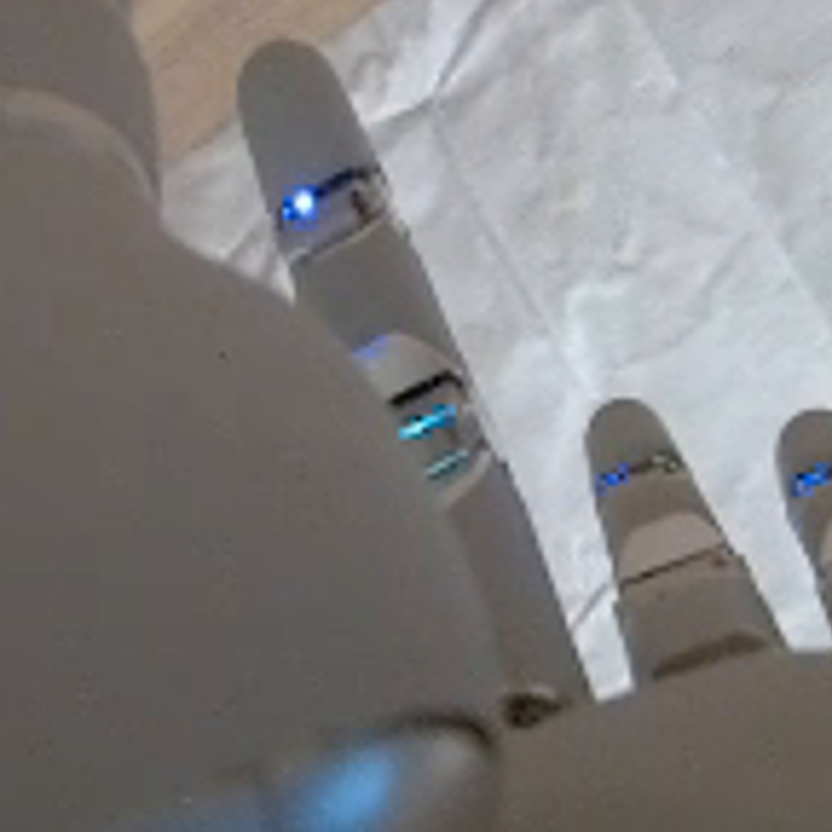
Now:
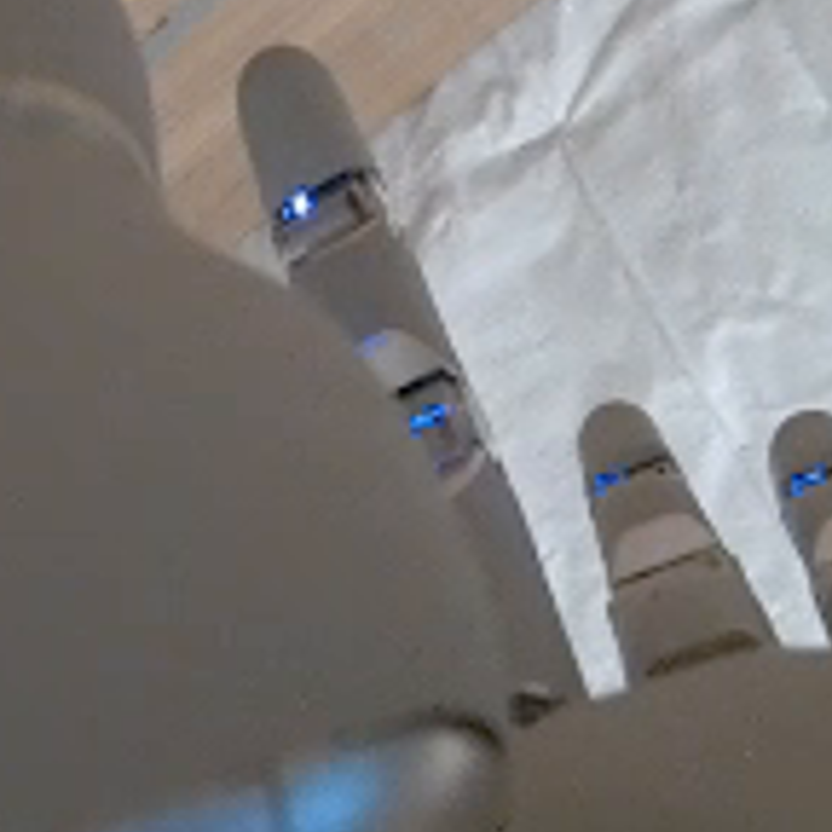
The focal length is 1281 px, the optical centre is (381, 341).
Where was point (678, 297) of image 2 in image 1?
[540, 261]
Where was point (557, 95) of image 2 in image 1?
[429, 67]
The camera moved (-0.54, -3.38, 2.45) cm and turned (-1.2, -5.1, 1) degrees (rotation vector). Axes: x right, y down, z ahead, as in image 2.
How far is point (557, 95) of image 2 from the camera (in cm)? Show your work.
In image 1: (429, 67)
Lens distortion: small, but non-square pixels can throw off triangulation
Depth ≈ 62.6 cm
